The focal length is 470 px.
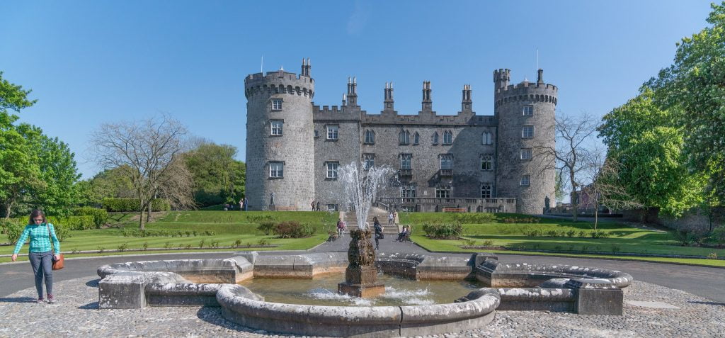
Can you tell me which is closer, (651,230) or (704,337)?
(704,337)

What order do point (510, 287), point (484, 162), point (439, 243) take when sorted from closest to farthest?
point (510, 287)
point (439, 243)
point (484, 162)

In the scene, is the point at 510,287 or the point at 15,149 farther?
the point at 15,149

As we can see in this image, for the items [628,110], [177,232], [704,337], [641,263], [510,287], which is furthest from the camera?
[628,110]

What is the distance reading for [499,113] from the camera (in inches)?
2147

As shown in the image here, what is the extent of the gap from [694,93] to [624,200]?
21.7 m

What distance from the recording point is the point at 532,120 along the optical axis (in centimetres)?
5250

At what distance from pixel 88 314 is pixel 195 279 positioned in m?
4.11

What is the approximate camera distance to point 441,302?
1041 cm

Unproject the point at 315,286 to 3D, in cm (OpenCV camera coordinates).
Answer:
(-125, 312, 1241)

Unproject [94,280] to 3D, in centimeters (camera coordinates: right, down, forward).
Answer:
(-750, 311, 1309)

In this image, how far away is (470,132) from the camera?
55.4m

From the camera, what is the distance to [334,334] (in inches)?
290

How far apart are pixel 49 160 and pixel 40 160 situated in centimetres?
213

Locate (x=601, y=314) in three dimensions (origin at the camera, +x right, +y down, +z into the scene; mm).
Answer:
(4642, 2834, 9094)

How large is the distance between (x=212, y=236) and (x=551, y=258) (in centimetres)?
2261

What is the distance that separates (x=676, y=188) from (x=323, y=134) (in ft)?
112

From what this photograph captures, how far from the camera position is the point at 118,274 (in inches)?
415

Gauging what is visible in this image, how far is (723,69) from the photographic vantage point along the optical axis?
19203 mm

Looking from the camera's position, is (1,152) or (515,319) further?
(1,152)

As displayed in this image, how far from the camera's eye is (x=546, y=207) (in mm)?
52188

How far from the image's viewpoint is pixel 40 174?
39.9 m

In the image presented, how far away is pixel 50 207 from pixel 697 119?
50361 mm
